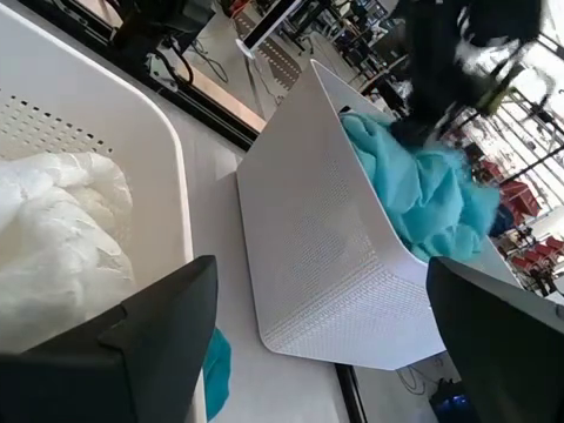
farthest of the point at [349, 232] and the point at [425, 108]: point at [425, 108]
the point at [512, 376] distance from viewpoint (cm): 7.0
Euclidean distance the point at [349, 232] to the point at [229, 376] (cm): 18.8
